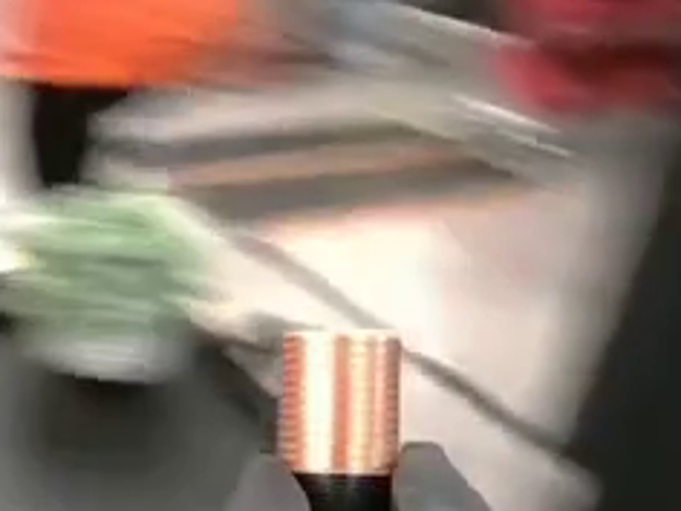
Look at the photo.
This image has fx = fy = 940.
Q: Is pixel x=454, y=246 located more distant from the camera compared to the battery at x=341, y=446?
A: yes
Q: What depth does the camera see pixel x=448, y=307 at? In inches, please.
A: 116.9 in
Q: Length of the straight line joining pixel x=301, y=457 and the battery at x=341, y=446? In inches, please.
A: 0.2 in
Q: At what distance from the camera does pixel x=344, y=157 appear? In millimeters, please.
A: 4176 mm
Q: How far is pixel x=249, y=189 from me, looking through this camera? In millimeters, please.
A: 3675 mm
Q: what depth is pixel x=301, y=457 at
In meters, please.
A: 0.100 m
